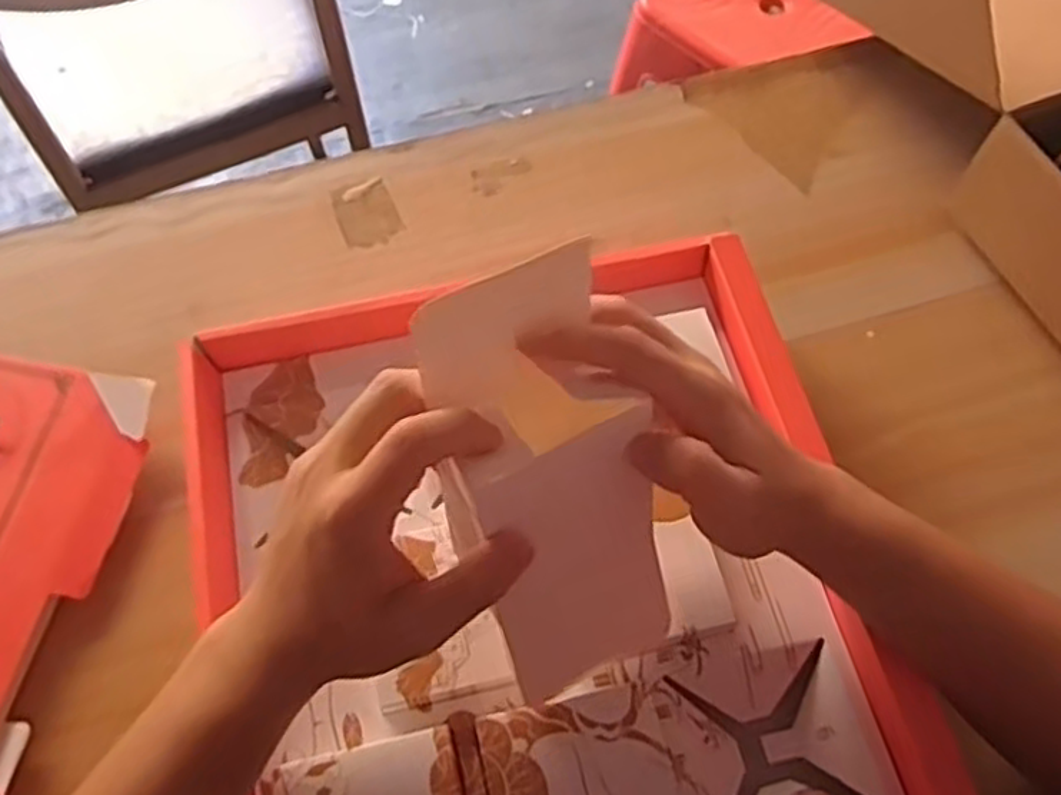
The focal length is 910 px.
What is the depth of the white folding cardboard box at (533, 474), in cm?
38.8
